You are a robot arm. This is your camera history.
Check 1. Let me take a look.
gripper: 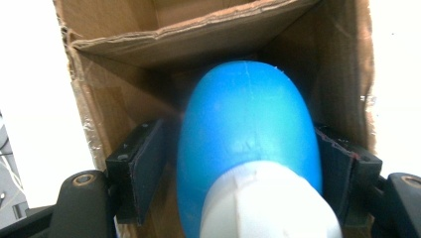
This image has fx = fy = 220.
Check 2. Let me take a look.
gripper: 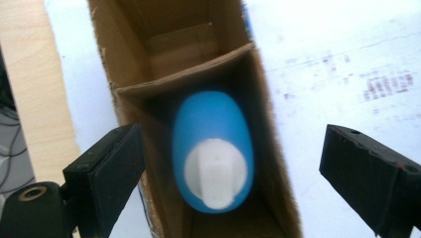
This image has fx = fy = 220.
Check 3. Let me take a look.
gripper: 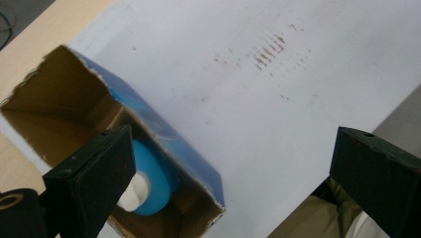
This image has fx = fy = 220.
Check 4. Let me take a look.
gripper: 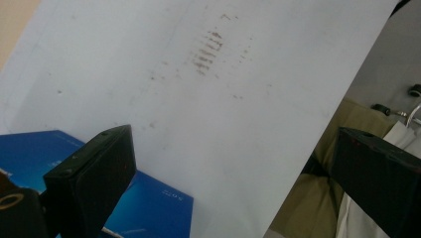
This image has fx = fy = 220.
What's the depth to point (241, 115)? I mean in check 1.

7.4 centimetres

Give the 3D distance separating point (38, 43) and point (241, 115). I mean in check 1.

29.4 centimetres

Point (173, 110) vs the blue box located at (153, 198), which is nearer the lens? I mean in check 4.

the blue box located at (153, 198)

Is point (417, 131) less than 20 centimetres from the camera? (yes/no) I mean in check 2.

no

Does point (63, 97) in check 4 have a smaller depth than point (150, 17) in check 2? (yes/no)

no

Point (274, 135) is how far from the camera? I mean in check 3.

38.5 centimetres

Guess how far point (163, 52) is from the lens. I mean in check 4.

34.3 centimetres

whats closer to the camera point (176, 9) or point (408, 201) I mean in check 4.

point (408, 201)

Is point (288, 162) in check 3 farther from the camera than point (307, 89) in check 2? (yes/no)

yes

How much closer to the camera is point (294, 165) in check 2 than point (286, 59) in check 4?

5.2 centimetres

